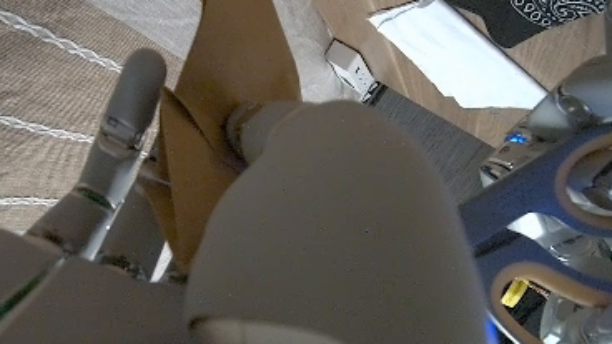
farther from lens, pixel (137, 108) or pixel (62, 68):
pixel (62, 68)
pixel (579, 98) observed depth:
17.6 centimeters
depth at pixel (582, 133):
17.2 centimeters
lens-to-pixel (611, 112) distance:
16.5 centimeters
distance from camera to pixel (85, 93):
43.5 centimeters
